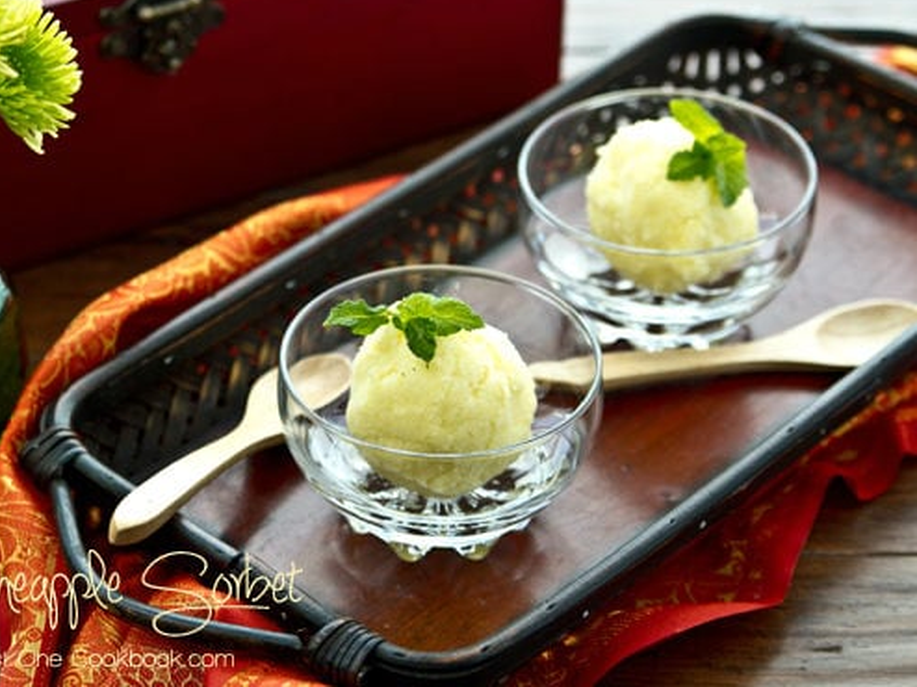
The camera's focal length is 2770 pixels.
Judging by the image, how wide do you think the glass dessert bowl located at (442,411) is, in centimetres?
Best guess: 9.2 centimetres.
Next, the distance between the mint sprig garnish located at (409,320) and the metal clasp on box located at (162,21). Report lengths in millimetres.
~197 millimetres
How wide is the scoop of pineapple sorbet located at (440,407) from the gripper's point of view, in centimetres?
I'd estimate 5.4 centimetres.
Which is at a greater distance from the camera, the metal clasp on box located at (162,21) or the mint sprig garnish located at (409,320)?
The metal clasp on box lies farther out.
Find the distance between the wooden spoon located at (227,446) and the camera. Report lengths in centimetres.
81.9 centimetres, roughly.
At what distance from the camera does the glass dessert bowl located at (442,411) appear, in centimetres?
Approximately 78.5 centimetres.
